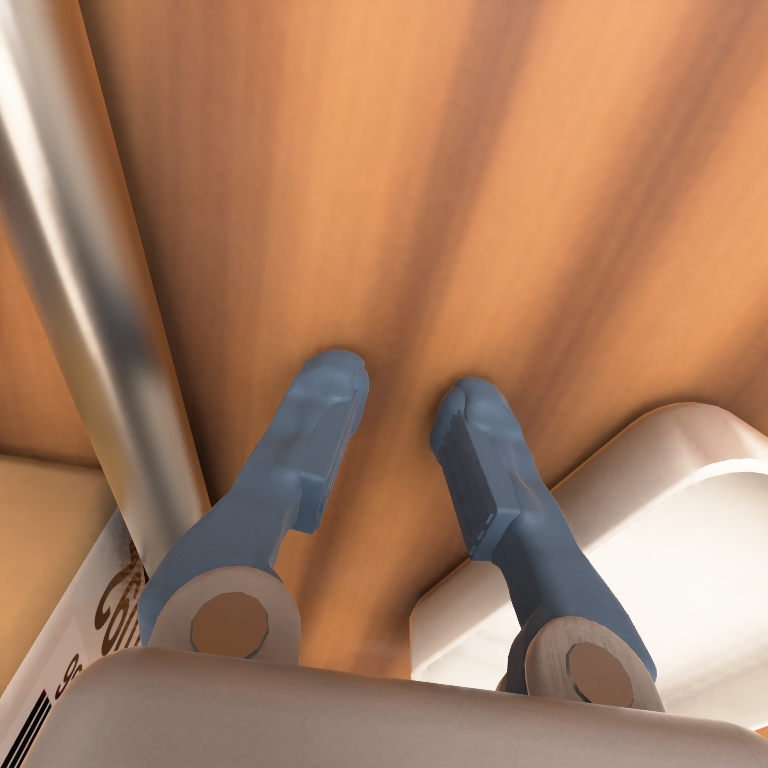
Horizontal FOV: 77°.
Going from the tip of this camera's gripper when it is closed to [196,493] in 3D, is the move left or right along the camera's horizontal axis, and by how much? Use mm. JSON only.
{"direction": "left", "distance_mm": 54}

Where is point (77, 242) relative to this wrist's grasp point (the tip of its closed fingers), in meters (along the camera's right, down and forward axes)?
(-0.057, -0.029, -0.040)

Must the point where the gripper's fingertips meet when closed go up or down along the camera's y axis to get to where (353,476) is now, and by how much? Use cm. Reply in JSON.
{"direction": "down", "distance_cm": 2.3}

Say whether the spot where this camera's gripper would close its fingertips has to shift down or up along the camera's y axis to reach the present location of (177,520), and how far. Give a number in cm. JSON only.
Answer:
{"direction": "down", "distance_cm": 3.1}

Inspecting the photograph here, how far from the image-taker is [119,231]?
87 millimetres

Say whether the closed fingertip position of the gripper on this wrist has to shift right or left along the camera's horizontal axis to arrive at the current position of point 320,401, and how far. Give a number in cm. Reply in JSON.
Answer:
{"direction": "left", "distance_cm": 1.8}

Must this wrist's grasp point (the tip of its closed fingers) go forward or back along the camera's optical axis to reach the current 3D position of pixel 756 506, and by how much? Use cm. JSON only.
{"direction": "forward", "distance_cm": 1.9}

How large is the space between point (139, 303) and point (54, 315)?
0.01 m

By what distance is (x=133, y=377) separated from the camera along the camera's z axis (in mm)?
100

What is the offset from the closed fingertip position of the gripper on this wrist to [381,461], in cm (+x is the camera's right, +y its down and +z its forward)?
(-0.5, 1.8, 1.5)

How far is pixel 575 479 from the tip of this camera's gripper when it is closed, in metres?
0.05

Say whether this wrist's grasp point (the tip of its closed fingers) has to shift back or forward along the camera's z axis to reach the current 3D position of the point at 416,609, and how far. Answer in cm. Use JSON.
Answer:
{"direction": "forward", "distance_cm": 4.7}

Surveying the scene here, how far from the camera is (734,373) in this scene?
4.68 inches

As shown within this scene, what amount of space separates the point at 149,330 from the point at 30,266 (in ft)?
0.07

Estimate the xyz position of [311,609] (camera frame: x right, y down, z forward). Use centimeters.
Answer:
(-2.8, 8.6, 18.3)

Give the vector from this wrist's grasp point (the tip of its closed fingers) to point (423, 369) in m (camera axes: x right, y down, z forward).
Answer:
(0.006, -0.008, -0.003)

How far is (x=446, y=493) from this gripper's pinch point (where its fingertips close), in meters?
0.04

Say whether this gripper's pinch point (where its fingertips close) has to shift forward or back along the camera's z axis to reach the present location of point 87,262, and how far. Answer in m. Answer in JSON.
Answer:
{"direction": "back", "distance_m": 0.038}

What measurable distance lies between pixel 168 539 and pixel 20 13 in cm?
11.1

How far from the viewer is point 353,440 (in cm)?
13.4
